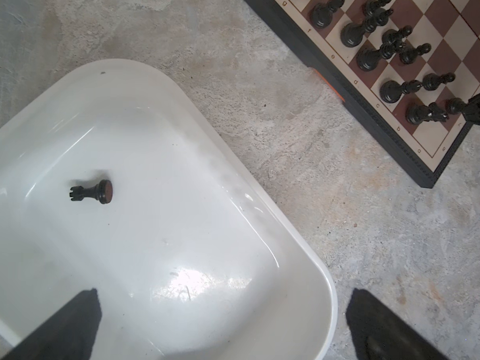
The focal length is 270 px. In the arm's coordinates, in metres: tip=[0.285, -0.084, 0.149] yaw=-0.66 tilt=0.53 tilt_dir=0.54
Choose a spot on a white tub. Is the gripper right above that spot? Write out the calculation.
White tub: pixel (326, 277)
Going straight down, the gripper lands at: (187, 217)
Offset right in the picture ≈ 0.093 m
Offset up in the picture ≈ -0.032 m
Picture right, in the arm's axes = (cos(yaw), sin(yaw)) = (cos(-0.66), sin(-0.66)) = (0.790, -0.613)
Picture up, in the arm's axes = (-sin(yaw), cos(yaw)) = (0.613, 0.790)
Move = offset right × picture right + offset up × picture up = 0.093 × (0.790, -0.613) + (-0.032) × (0.613, 0.790) = (0.054, -0.082) m
Target = tip + move = (0.285, -0.084) + (0.054, -0.082) = (0.339, -0.166) m
Length of the move = √(0.054² + (-0.082)²) = 0.098 m
Lined up (within 0.02 m)? 0.098 ≥ 0.02, so no
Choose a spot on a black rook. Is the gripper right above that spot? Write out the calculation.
Black rook: pixel (92, 191)
Going straight down, the gripper lands at: (187, 217)
Offset right in the picture ≈ -0.075 m
Offset up in the picture ≈ 0.024 m
Picture right, in the arm's axes = (cos(yaw), sin(yaw)) = (cos(-0.66), sin(-0.66)) = (0.790, -0.613)
Picture up, in the arm's axes = (-sin(yaw), cos(yaw)) = (0.613, 0.790)
Move = offset right × picture right + offset up × picture up = -0.075 × (0.790, -0.613) + 0.024 × (0.613, 0.790) = (-0.045, 0.065) m
Target = tip + move = (0.285, -0.084) + (-0.045, 0.065) = (0.240, -0.019) m
Length of the move = √((-0.045)² + 0.065²) = 0.079 m
Lined up (within 0.02 m)? 0.079 ≥ 0.02, so no
